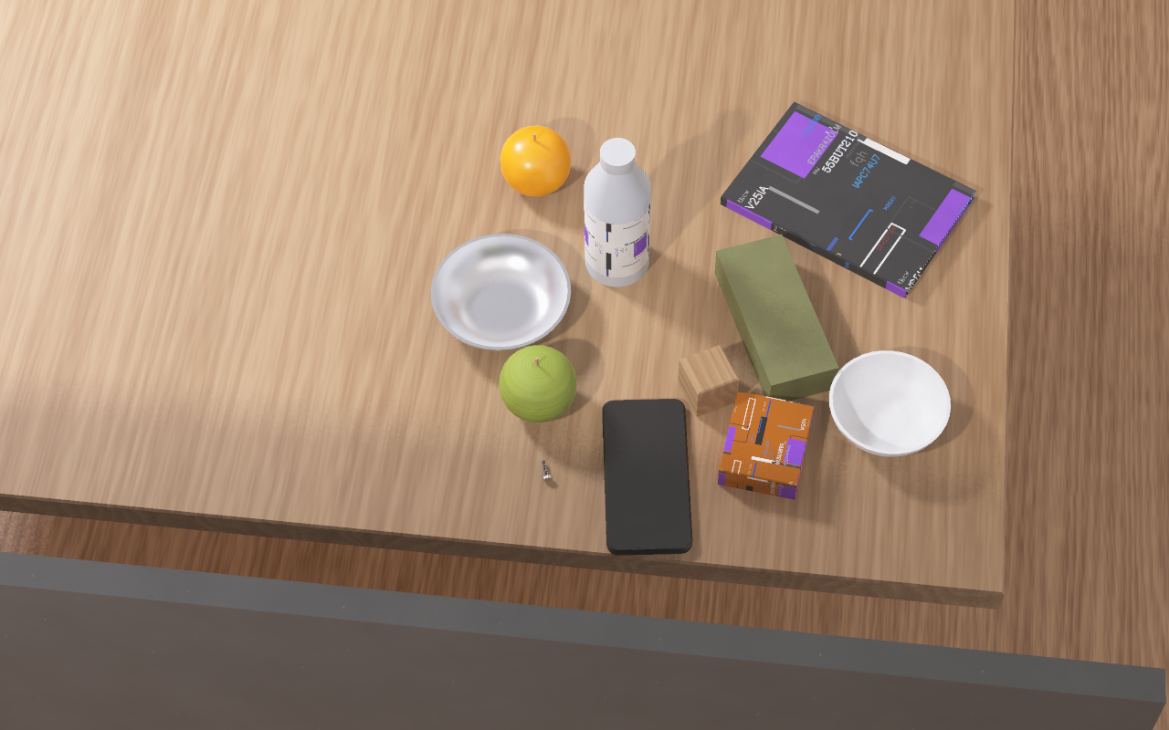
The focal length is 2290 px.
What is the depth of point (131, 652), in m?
1.32
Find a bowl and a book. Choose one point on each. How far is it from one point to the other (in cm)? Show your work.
Bowl: at (500, 292), depth ≈ 204.0 cm
Book: at (848, 199), depth ≈ 208.1 cm
Difference in the image plane ≈ 32.7 cm
Depth difference = 208.1 - 204.0 = 4.1 cm
Total distance = √(difference in the image plane² + depth difference²) = √(32.7² + 4.1²) = 33.0 cm
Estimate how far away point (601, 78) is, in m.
2.17
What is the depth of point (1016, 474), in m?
2.65
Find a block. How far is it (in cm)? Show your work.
Position in the image: (775, 319)
Edges: (740, 333), (811, 305)
Apparent span = √((811 - 740)² + (333 - 305)²) = 76 px
Physical span ≈ 6.7 cm
Distance = focal length × physical span / apparent span = 2290 × 6.7 / 76 = 201.9 cm
